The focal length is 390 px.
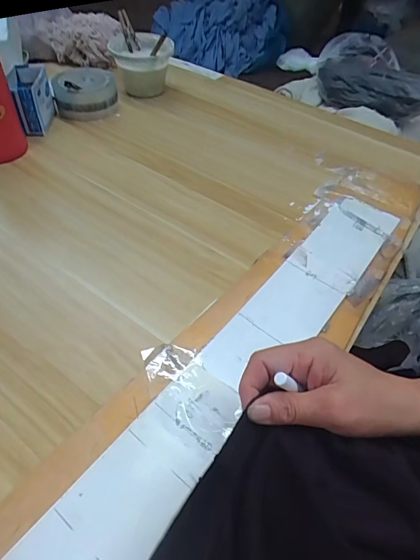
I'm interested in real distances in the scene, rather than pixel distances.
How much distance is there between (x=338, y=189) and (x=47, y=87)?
1.507ft

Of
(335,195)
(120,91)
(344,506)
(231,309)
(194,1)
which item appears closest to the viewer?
(344,506)

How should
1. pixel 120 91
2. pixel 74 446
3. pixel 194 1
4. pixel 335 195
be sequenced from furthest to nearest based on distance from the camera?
1. pixel 194 1
2. pixel 120 91
3. pixel 335 195
4. pixel 74 446

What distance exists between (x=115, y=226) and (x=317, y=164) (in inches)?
12.44

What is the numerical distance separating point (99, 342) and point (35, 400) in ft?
0.24

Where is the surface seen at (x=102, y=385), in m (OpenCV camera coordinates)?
(-0.095, 0.093, 0.350)

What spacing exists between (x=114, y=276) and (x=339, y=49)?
36.08 inches

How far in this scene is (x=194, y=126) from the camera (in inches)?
24.86

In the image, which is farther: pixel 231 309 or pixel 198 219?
pixel 198 219

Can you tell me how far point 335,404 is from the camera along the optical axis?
26.2cm

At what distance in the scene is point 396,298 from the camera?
94.8cm

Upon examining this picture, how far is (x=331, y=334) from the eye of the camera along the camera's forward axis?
1.286ft

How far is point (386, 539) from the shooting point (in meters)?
0.23

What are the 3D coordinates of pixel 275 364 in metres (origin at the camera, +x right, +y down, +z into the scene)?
(0.047, 0.061, 0.283)

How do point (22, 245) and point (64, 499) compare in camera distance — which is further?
point (22, 245)

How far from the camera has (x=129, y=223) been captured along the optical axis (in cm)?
48.6

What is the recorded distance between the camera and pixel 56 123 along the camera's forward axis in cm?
63.0

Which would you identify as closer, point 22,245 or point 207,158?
point 22,245

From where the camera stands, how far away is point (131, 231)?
0.48 meters

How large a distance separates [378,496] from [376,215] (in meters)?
0.37

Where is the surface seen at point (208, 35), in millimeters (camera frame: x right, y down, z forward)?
(-7, -1220, 1957)

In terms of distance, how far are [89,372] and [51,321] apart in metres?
0.07

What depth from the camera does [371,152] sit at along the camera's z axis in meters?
0.60
